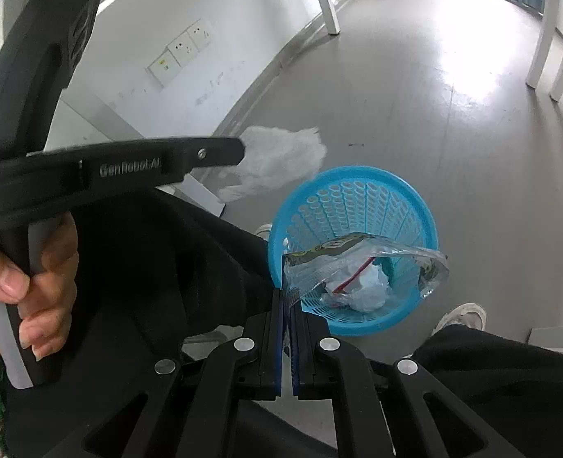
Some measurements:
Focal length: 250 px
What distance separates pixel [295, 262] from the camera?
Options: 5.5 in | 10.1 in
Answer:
5.5 in
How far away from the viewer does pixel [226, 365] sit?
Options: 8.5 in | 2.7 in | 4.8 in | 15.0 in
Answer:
2.7 in
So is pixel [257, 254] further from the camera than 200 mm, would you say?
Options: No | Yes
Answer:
Yes
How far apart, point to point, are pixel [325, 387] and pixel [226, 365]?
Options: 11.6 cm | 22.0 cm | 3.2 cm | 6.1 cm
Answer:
3.2 cm
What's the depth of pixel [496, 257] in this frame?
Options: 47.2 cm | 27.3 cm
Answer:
47.2 cm
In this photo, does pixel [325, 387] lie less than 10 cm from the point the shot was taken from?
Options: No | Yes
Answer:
Yes
